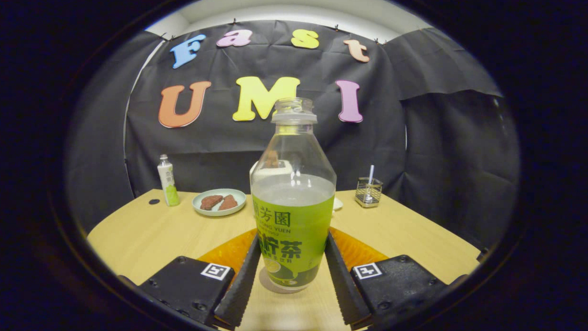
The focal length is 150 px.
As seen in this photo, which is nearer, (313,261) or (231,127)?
(313,261)

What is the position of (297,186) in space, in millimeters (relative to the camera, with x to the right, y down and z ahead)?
(2, 14, 90)

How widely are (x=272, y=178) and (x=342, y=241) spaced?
3.16 inches

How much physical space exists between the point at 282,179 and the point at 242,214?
1.338 feet

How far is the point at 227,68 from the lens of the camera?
0.58m

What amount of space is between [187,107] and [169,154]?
273mm

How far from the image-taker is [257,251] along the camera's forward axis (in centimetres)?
10.1

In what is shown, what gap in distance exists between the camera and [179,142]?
57.2cm

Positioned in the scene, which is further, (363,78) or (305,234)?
(363,78)

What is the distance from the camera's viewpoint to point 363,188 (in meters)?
0.49

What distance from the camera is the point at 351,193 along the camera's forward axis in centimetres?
63.4

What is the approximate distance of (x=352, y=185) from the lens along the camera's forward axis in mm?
798

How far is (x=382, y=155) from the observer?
80.9 cm

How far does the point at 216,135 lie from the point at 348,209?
64.2 centimetres

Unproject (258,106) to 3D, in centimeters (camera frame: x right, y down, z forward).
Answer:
(-16.4, -31.7, 65.4)

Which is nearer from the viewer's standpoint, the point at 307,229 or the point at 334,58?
the point at 307,229

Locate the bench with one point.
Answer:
(143, 237)

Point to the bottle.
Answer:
(293, 204)

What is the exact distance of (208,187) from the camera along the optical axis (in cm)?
63.8
